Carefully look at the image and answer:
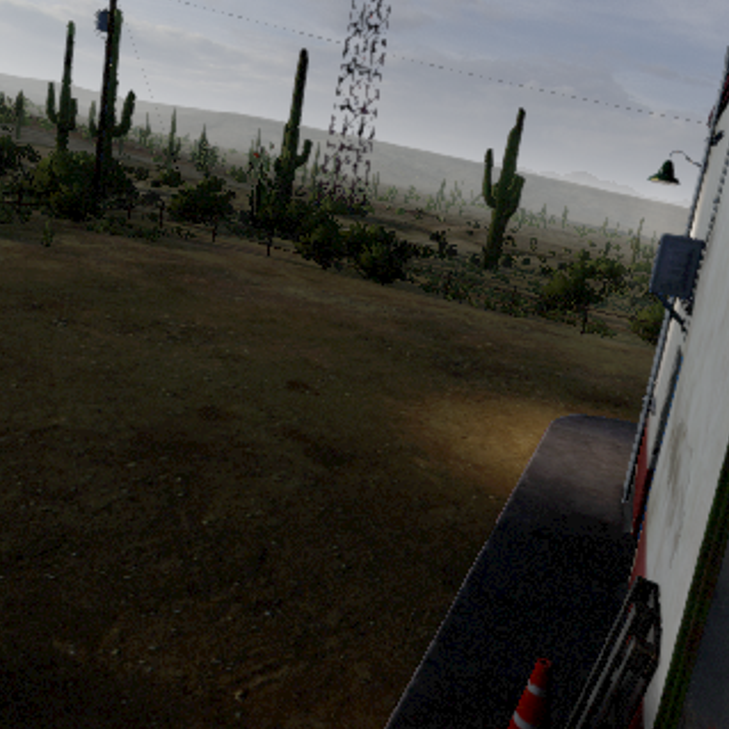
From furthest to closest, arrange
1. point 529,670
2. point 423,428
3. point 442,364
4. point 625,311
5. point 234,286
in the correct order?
point 625,311, point 234,286, point 442,364, point 423,428, point 529,670

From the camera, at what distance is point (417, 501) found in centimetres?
796

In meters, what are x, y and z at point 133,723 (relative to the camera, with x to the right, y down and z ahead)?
(-1.24, 1.98, 4.35)

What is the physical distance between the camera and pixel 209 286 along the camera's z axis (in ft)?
61.9

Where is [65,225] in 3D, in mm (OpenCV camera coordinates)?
(-9968, -4808, 26164)

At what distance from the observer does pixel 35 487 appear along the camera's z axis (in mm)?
7001

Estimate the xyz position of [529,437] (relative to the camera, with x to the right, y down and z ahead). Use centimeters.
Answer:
(252, 109, 1081)

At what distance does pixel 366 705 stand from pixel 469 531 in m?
2.78

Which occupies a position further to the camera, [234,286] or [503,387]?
[234,286]

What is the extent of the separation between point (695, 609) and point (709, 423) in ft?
3.66

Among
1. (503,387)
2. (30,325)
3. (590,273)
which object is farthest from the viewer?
(590,273)

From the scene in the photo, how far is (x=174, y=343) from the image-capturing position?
41.8ft

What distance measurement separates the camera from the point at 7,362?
34.4ft

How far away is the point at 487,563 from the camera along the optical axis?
6.73 metres

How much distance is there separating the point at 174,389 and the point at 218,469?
8.99 feet

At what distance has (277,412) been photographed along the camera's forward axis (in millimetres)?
10050

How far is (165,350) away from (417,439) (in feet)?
15.5

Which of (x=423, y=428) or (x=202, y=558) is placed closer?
(x=202, y=558)

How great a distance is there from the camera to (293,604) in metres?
5.75

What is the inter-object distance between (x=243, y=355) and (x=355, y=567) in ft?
22.4

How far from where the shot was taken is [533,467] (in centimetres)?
937

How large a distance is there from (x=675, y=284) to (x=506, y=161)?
36999 mm

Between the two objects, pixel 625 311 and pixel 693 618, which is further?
pixel 625 311
